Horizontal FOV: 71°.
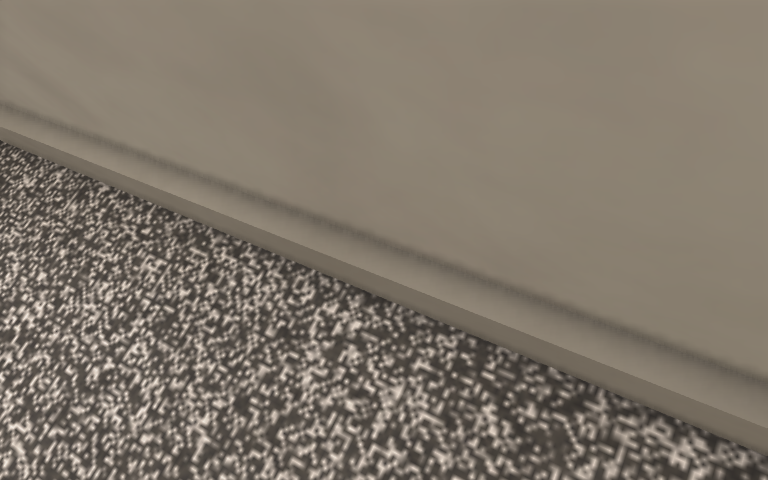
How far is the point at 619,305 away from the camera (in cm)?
61.8

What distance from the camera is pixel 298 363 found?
0.894m

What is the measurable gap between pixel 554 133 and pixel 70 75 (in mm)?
752

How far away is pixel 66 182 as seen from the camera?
1.232 m

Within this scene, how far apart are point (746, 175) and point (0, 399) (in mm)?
1205

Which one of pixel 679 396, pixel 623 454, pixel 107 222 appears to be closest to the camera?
pixel 679 396

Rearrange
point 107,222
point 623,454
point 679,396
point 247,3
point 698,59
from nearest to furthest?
point 698,59, point 247,3, point 679,396, point 623,454, point 107,222

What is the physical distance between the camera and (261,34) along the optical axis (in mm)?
474

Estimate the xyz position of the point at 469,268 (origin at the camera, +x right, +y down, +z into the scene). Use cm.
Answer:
(11.8, 3.9, 74.1)

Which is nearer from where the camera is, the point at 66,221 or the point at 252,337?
the point at 252,337

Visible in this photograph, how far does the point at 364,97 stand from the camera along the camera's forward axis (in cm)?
48.5

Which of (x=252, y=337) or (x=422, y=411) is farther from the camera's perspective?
(x=252, y=337)

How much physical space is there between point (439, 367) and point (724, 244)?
0.487 metres

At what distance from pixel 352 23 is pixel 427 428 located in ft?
1.964

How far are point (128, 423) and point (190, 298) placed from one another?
234mm

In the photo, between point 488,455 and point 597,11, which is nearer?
point 597,11

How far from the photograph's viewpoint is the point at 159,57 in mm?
614

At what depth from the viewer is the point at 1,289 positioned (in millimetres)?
1131

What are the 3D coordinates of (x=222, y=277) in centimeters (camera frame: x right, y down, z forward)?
(-30.3, 7.0, 100.9)

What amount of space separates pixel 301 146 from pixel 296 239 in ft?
0.807

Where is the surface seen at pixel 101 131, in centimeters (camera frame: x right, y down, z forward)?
(-53.7, -20.6, 102.2)

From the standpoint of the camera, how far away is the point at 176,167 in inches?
39.22

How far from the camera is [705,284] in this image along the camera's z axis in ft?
1.613
